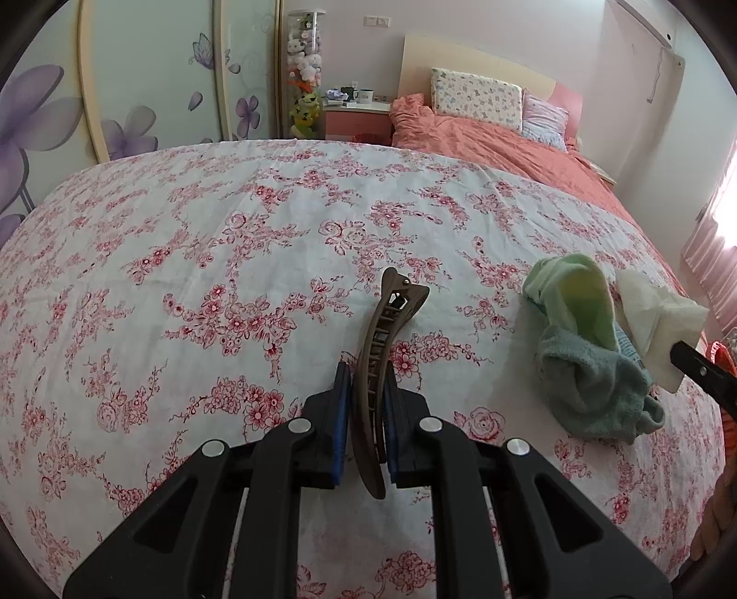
Prompt: What is the depth value of point [506, 426] (cm)?
Response: approximately 12.0 cm

Prompt: Depth to point [482, 181], please. [cm]
Response: approximately 28.6 cm

Prompt: Please verify whether the lens is less than 50 cm from point [221, 145].
Response: yes

Prompt: I need the actual distance from point [482, 181] to point [394, 434], not the on-screen one. [cm]
Response: approximately 30.2 cm

